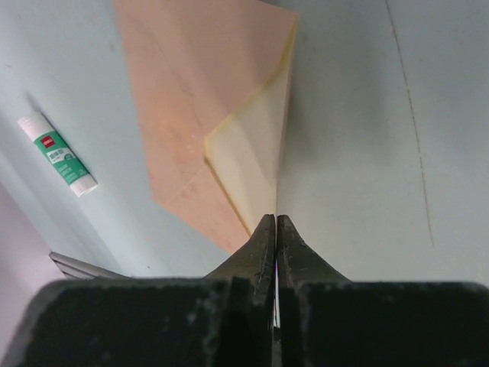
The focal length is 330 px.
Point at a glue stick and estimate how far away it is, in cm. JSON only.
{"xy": [43, 135], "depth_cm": 28.5}
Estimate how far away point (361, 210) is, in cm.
14.4
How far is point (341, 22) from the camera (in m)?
0.108
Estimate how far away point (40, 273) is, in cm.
63.1
